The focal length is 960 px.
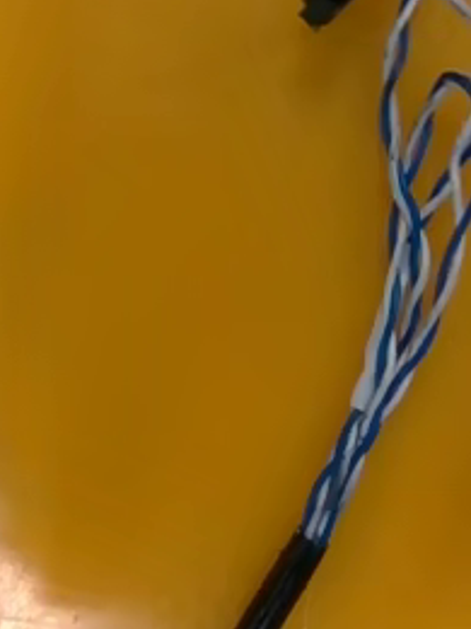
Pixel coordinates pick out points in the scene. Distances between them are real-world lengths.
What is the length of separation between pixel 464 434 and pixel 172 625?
0.168 feet

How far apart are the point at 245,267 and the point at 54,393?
0.03 metres

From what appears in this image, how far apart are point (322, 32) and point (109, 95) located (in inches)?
1.12

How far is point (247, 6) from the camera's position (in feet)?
0.42

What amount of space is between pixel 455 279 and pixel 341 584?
47 mm

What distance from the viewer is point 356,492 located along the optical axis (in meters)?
0.14

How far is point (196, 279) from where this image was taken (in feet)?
0.43

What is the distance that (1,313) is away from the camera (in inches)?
5.23

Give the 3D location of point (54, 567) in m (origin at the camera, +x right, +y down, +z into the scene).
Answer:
(-0.027, 0.038, 0.138)

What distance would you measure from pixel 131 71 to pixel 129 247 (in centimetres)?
2.3

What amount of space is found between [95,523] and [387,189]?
0.06 m

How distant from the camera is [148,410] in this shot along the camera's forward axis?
13.5 cm

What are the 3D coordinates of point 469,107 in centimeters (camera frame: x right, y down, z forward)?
(3.0, -2.6, 12.8)

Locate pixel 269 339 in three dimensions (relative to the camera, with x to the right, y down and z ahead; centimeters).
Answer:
(0.5, 0.4, 13.3)

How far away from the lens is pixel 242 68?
12.9 centimetres

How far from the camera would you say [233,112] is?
0.13 m

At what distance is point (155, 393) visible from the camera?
13.4 centimetres

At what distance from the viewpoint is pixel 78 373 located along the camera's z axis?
0.13 metres
